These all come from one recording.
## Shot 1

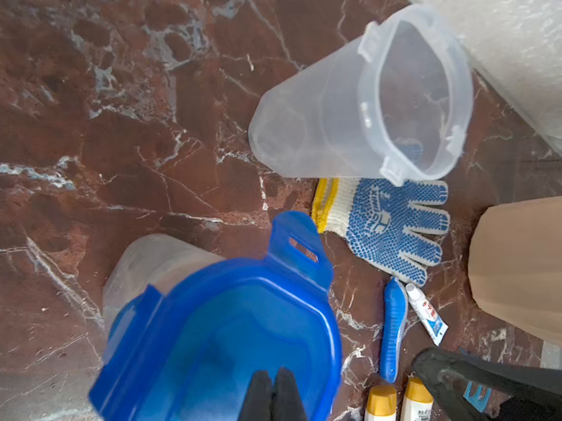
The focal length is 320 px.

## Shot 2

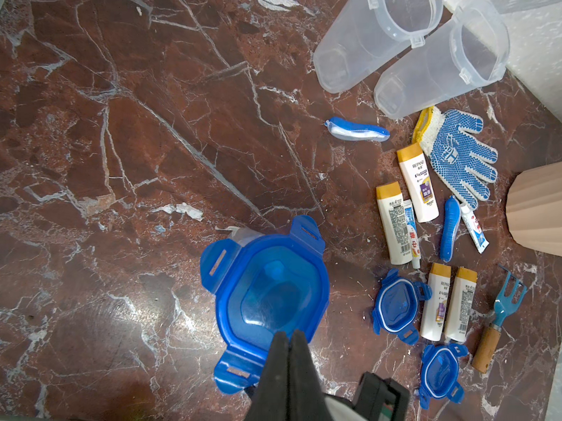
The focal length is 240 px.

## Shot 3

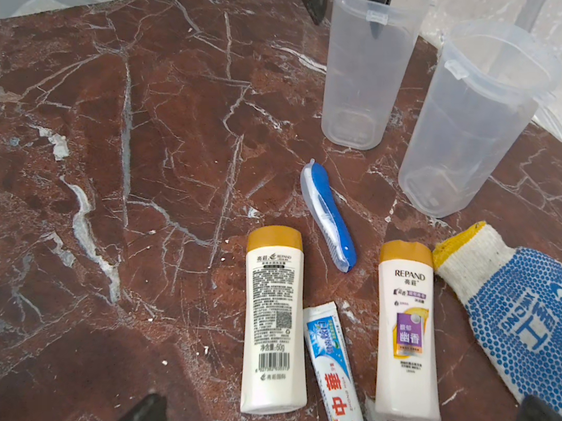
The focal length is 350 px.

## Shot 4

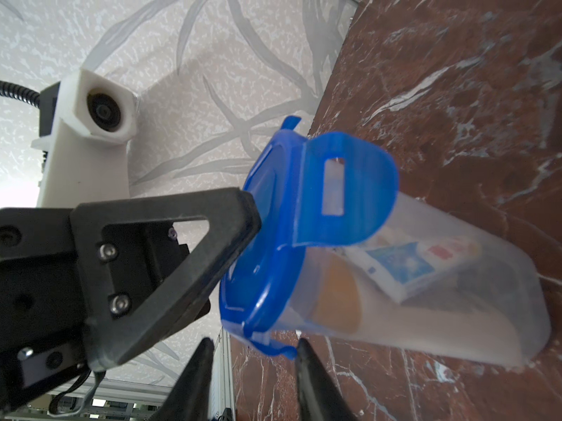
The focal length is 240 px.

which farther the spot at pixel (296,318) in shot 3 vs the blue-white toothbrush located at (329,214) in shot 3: the blue-white toothbrush located at (329,214) in shot 3
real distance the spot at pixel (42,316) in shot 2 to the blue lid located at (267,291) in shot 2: 25 cm
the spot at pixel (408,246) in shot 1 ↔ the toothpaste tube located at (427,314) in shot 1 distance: 8 cm
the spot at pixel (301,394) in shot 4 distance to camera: 8 cm
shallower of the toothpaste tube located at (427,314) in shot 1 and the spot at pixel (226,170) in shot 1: the spot at pixel (226,170) in shot 1
